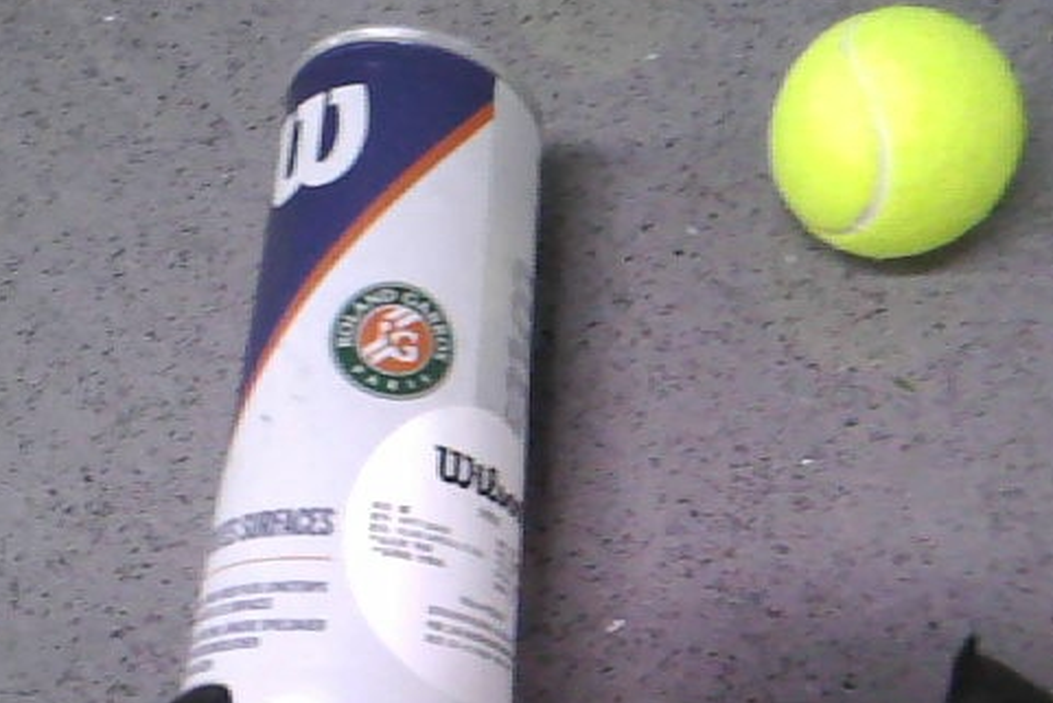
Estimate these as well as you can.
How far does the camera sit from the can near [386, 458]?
22.4 centimeters

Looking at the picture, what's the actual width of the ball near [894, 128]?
6.3 centimeters

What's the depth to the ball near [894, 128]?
26.0 centimeters

